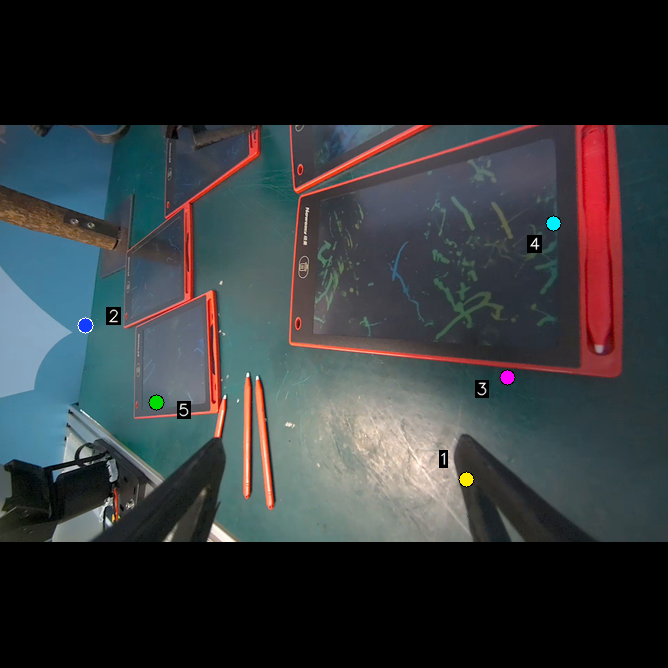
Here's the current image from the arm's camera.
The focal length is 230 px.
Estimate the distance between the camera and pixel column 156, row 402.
roughly 36.2 cm
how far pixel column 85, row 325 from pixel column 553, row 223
roughly 84.3 cm
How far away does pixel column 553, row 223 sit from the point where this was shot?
roughly 14.1 cm
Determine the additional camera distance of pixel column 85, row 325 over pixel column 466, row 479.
roughly 46.9 cm
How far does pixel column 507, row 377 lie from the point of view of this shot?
roughly 14.6 cm
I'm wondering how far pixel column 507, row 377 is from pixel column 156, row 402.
roughly 44.9 cm
